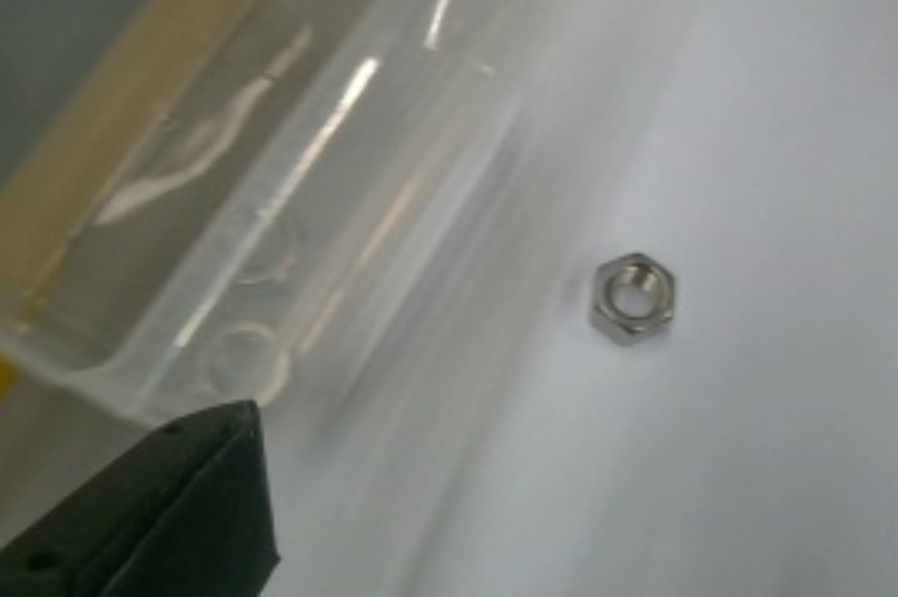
<question>Tell me the width of the small metal nut at (x=632, y=288) in the real world. Give it in inches.</question>
<answer>0.8 inches or so.</answer>
<question>Range to the small metal nut at (x=632, y=288)? Give it in inches.</question>
<answer>That's 7.9 inches.</answer>
